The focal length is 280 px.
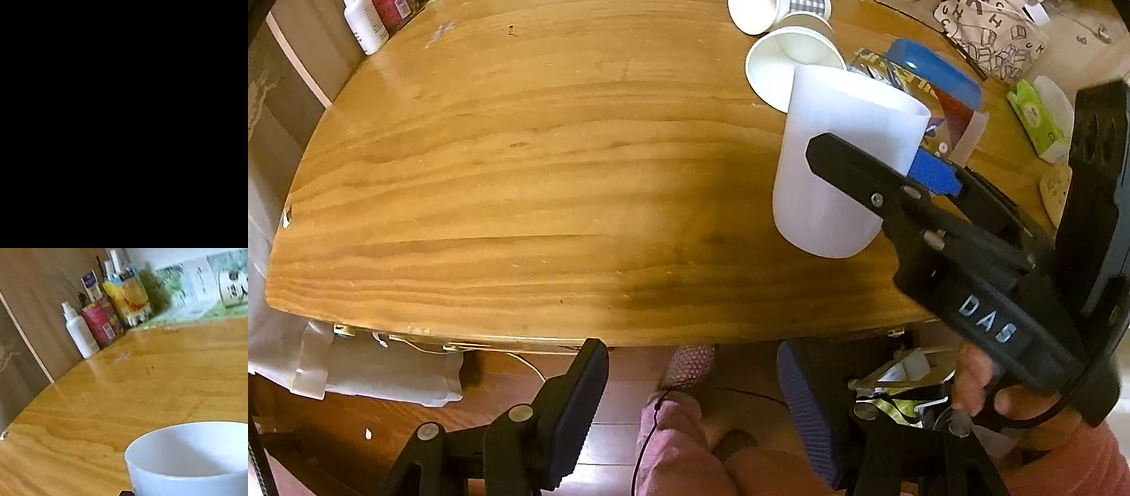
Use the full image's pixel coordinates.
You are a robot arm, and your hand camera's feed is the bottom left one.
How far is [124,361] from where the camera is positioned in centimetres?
49.6

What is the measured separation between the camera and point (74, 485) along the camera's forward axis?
280 mm

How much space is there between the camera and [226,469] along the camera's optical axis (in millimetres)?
112

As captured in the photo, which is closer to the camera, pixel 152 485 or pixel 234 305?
pixel 152 485

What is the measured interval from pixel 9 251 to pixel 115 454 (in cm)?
48.7

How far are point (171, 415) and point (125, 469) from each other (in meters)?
0.076

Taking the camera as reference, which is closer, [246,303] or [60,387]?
[246,303]

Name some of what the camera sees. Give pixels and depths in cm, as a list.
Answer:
- counter (96, 420): 37.1 cm

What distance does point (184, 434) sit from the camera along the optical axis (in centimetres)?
12.5

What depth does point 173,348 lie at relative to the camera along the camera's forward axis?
0.442 metres

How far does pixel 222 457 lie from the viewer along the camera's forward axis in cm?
11.4

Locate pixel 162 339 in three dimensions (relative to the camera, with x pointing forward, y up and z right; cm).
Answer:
(50.3, 5.8, 6.6)

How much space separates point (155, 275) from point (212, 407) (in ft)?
1.483

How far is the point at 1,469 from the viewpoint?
1.343ft

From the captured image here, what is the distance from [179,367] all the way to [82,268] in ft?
1.330

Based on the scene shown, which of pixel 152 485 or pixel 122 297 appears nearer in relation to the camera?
pixel 152 485

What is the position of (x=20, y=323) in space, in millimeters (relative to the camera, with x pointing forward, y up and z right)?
(562, 106, -220)

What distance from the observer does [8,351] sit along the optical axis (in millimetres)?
608
